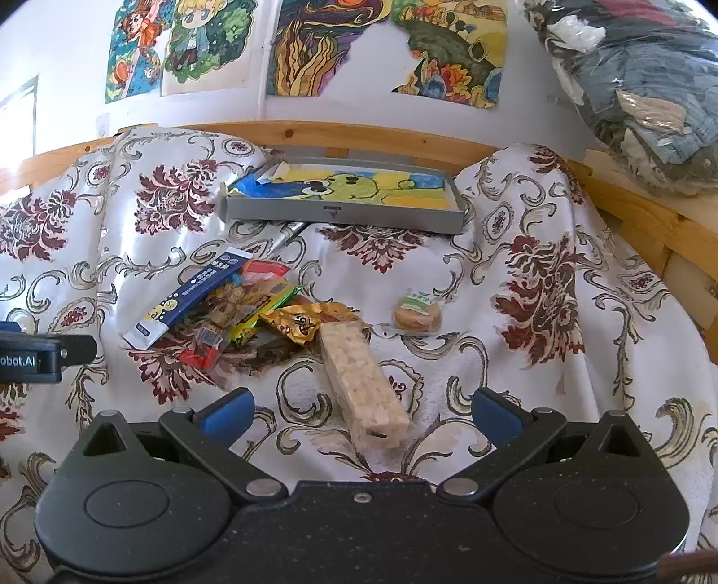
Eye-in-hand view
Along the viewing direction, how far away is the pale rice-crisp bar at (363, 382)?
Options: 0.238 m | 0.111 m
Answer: 0.238 m
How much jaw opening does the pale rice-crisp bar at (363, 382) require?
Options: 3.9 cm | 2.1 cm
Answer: 3.9 cm
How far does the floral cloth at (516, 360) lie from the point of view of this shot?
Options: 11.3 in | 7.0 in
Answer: 11.3 in
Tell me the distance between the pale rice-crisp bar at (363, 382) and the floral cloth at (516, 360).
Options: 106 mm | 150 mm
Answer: 150 mm
